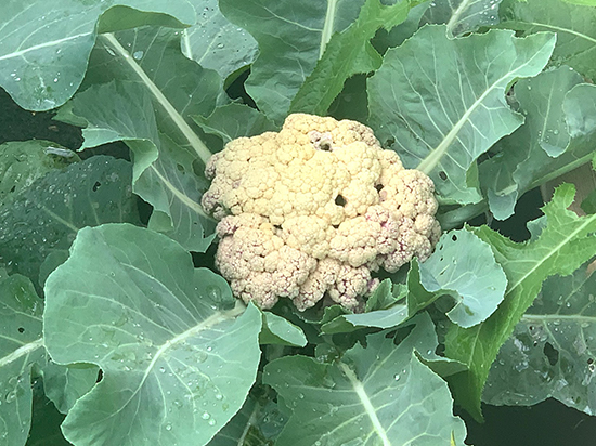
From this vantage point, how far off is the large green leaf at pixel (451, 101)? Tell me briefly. 0.768 meters or so.
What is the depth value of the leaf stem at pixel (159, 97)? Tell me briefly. About 0.793 meters.
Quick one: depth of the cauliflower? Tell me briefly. Approximately 0.756 meters.
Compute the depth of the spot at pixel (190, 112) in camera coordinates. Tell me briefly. Roughly 0.810 meters from the viewpoint.
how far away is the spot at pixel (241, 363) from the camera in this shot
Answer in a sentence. That's 0.623 meters.
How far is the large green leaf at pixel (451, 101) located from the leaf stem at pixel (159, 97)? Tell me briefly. Estimated: 0.238 meters.
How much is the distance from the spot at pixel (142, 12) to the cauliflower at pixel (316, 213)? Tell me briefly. Roughly 0.207 meters.
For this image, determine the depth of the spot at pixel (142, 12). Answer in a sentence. That's 0.662 meters.
